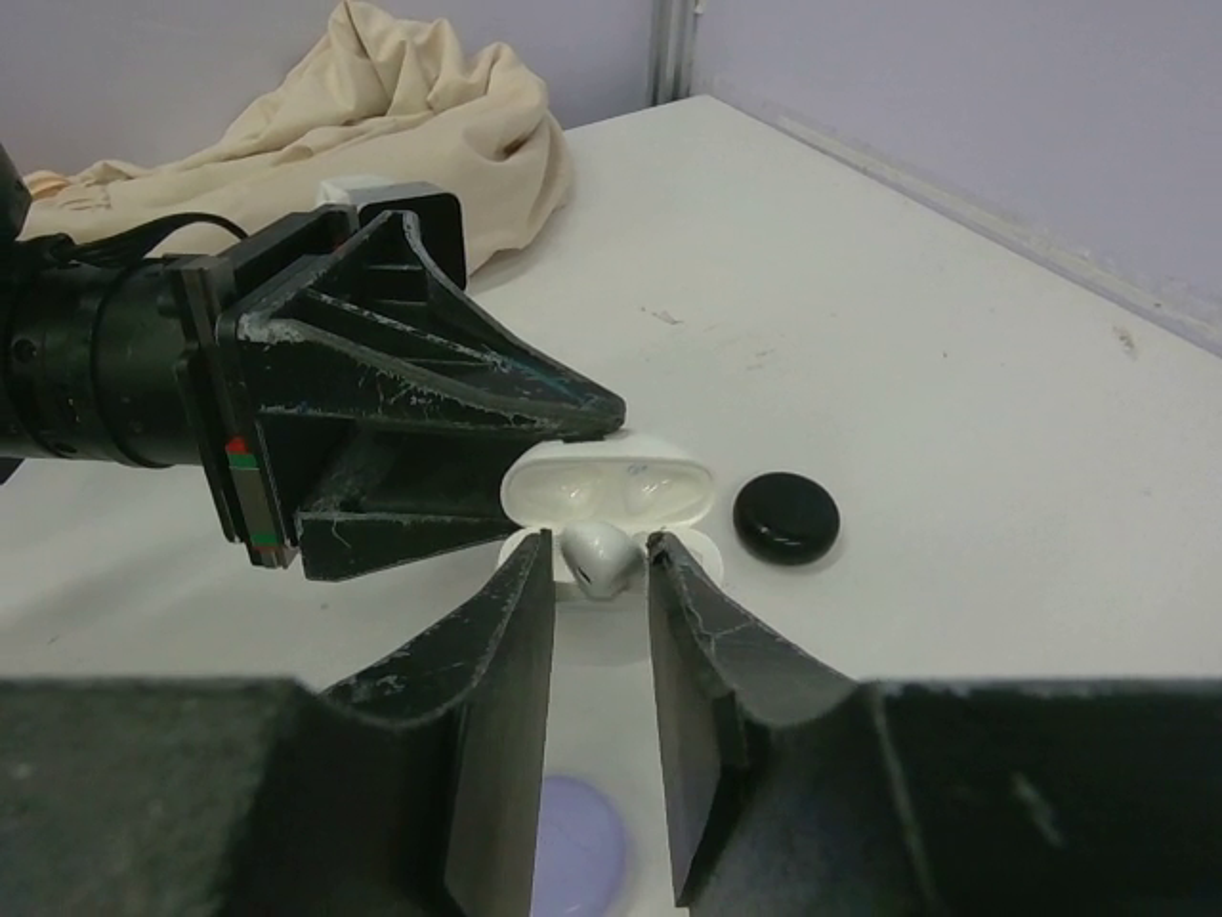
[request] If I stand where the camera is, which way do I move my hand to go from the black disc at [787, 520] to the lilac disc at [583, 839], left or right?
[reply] left
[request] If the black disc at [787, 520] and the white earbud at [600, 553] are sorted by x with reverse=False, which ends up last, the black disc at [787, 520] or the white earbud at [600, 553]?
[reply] the black disc
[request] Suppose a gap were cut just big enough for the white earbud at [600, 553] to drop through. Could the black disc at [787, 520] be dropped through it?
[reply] no
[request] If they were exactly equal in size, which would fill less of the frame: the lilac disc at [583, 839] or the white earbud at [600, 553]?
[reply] the lilac disc
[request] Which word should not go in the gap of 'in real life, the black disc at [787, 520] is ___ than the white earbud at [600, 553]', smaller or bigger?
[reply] smaller
